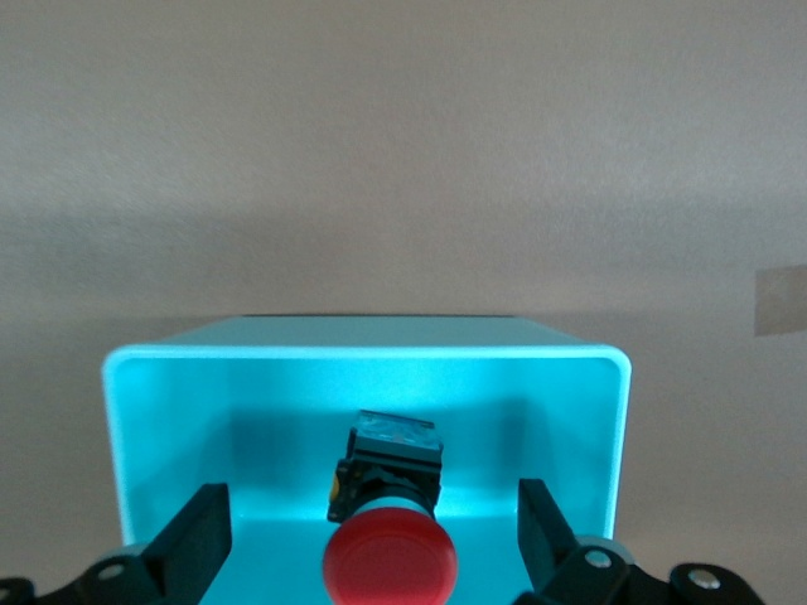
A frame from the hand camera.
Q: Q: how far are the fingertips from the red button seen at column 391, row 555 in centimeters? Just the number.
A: 3
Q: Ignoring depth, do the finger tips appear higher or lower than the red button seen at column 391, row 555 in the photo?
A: higher
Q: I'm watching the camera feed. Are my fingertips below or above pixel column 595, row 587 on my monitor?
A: above
